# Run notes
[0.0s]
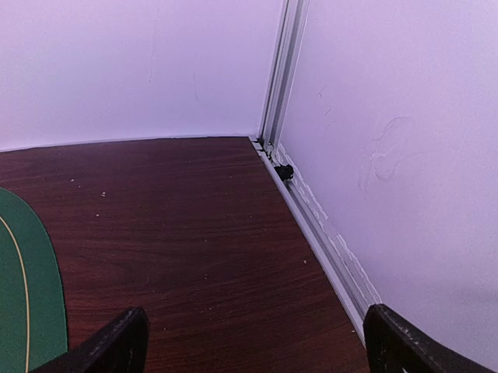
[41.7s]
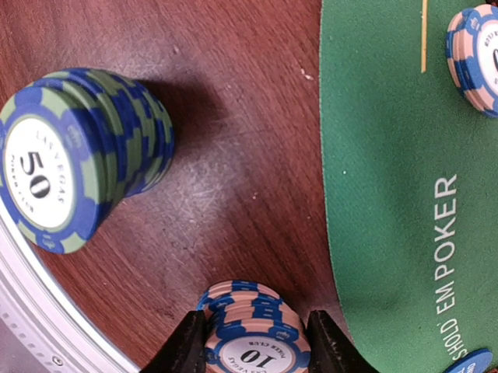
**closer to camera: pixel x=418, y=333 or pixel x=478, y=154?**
Pixel x=478, y=154.

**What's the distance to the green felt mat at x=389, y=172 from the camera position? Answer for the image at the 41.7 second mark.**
80 millimeters.

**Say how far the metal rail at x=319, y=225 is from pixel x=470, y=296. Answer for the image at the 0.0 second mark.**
214 millimeters.

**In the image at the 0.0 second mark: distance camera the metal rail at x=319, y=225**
340 millimeters.

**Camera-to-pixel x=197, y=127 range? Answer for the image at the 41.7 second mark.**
84 millimeters.

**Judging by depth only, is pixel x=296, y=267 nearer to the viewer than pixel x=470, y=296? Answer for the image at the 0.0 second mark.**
No.

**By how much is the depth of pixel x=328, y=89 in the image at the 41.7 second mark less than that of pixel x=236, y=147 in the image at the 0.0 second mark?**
338 millimeters.

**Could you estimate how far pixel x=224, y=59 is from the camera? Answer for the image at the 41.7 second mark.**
77 millimeters.

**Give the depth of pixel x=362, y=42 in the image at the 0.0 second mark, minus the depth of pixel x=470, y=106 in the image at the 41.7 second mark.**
174 millimeters.

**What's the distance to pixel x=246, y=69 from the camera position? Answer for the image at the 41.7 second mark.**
77 millimeters.

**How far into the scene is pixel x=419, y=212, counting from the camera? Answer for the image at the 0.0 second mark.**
203 millimeters.

